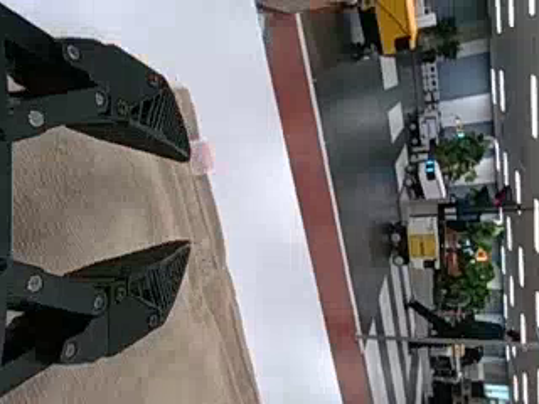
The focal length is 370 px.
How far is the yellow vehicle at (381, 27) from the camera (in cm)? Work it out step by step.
Real size ~ 61.8 cm
Edges: (362, 27), (416, 27)
Size in pixels = 416 - 362 = 54 px
Depth = focal length * real size / size in pixels = 370 * 61.8 / 54 = 423.4 cm
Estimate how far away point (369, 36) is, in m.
4.30
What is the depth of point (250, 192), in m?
0.38
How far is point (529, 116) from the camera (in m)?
8.08
